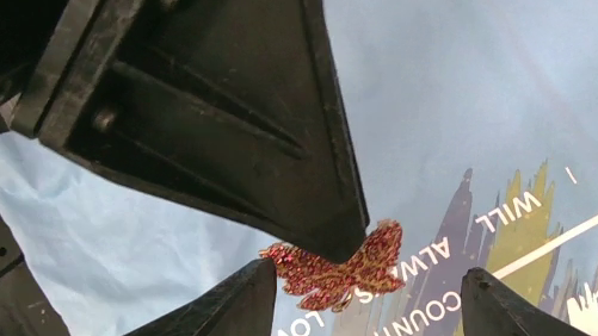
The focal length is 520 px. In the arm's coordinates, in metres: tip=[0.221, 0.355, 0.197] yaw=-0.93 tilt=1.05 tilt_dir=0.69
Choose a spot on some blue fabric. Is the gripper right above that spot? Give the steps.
Blue fabric: pixel (535, 103)
Where the gripper would land: (394, 291)
Offset right in the picture ≈ 0.091 m
Offset up in the picture ≈ 0.120 m
Picture right, in the arm's axes = (cos(yaw), sin(yaw)) = (cos(-0.93), sin(-0.93)) = (0.598, -0.802)
Picture up, in the arm's axes = (-sin(yaw), cos(yaw)) = (0.802, 0.598)
Move = offset right * picture right + offset up * picture up = 0.091 * (0.598, -0.802) + 0.120 * (0.802, 0.598) = (0.151, -0.001) m
Goal = tip + move = (0.221, 0.355) + (0.151, -0.001) = (0.372, 0.354) m
Distance to move = sqrt(0.151^2 + (-0.001)^2) = 0.151 m
Lined up (within 0.02 m)? 0.151 >= 0.02, so no
